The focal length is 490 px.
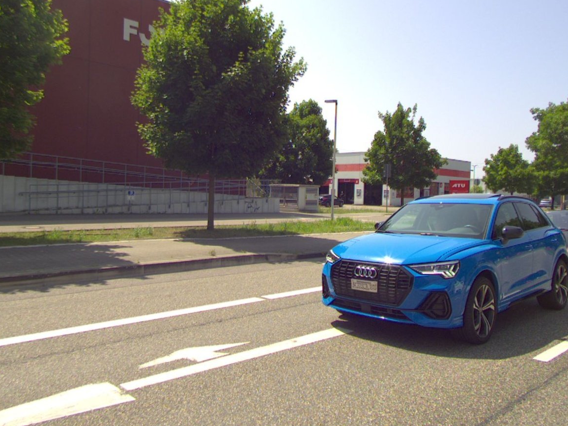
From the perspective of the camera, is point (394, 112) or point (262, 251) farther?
point (394, 112)

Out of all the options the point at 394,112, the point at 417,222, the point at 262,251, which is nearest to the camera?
the point at 417,222

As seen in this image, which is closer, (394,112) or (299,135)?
(394,112)

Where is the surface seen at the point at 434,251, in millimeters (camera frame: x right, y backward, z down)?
(1563, -5298, 384)

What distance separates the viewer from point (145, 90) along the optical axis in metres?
15.7

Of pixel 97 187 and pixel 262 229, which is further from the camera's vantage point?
pixel 97 187

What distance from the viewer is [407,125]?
3901cm

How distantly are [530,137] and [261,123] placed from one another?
1152 inches

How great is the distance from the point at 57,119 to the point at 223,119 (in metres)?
13.5

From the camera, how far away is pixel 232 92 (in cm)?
1466

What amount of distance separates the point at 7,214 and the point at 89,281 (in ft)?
44.1

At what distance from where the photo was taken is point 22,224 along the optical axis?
16.5 m

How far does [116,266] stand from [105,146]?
18.2 m

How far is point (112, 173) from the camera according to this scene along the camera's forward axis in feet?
85.6

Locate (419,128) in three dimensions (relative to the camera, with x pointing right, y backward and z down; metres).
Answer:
(10.63, -39.37, -6.38)

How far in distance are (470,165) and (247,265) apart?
247 feet

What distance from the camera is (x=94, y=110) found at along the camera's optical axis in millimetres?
25119

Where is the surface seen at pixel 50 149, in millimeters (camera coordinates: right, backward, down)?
(-11789, -23626, -3100)

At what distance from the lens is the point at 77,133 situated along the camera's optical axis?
80.6ft

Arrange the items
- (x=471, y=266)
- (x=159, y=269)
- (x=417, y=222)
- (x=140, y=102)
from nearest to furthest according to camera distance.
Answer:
(x=471, y=266), (x=417, y=222), (x=159, y=269), (x=140, y=102)

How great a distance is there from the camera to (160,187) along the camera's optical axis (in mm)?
28323

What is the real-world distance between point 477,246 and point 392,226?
147cm

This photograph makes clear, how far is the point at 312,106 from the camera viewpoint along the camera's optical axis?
42.6 m
